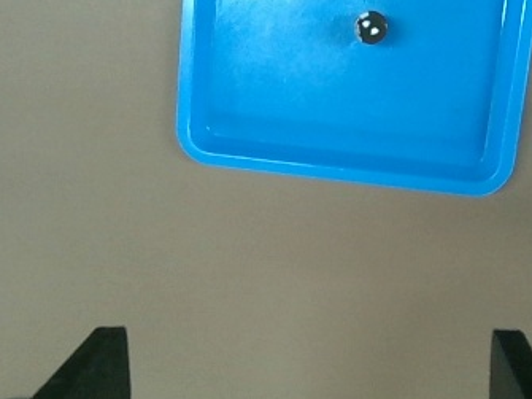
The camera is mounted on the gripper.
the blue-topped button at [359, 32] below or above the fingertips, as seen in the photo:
above
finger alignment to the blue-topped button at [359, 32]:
right 2.0 cm and up 11.6 cm
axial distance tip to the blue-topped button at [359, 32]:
41.0 cm
